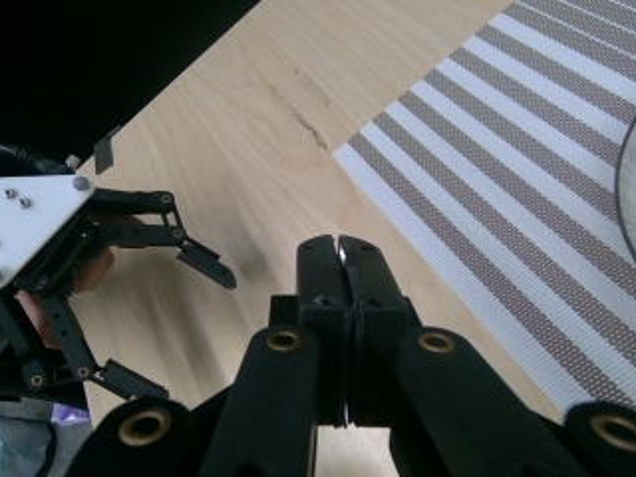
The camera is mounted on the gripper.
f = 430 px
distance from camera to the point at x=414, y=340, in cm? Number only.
7.2

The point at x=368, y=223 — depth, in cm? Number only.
28.2

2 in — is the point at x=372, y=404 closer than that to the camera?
No

